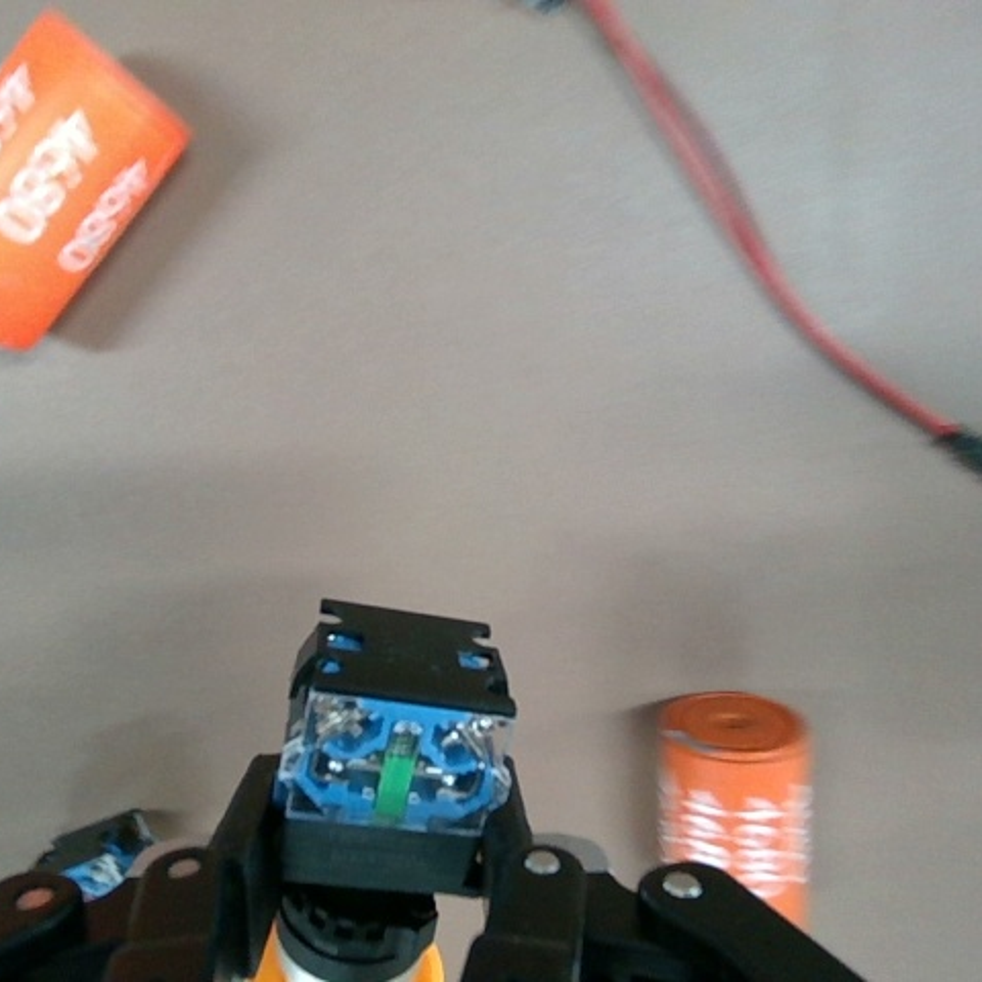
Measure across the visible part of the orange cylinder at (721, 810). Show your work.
Real span ≈ 4.7 cm
Edges: (659, 810), (809, 810)
Span in pixels = 809 − 659 = 150 px
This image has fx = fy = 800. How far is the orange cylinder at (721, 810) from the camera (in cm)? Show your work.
Distance = focal length × real span / span in pixels = 800 × 4.7 / 150 = 25.1 cm
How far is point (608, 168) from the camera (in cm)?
24.8
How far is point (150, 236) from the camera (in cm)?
24.8
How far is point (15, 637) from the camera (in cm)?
27.1
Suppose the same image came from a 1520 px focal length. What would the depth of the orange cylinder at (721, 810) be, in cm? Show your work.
Distance = focal length × real span / span in pixels = 1520 × 4.7 / 150 = 47.6 cm
